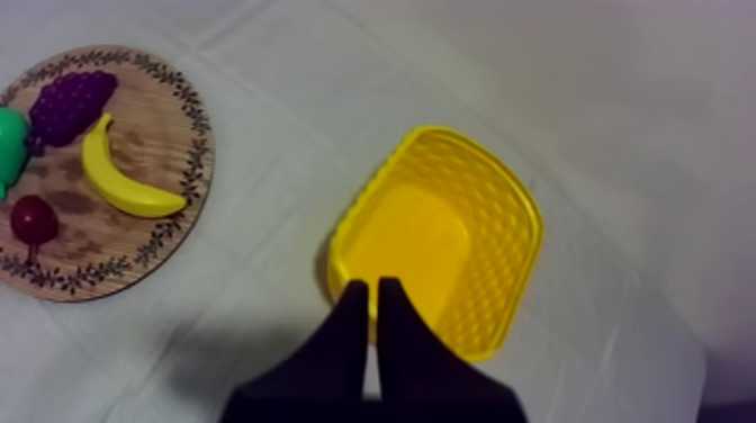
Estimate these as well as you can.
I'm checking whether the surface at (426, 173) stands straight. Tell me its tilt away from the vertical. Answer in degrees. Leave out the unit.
9
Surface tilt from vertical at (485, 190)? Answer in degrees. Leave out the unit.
7
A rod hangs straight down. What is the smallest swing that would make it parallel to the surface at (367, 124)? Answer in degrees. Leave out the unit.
90
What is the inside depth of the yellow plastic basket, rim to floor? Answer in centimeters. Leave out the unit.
10.3
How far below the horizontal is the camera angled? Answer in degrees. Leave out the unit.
60
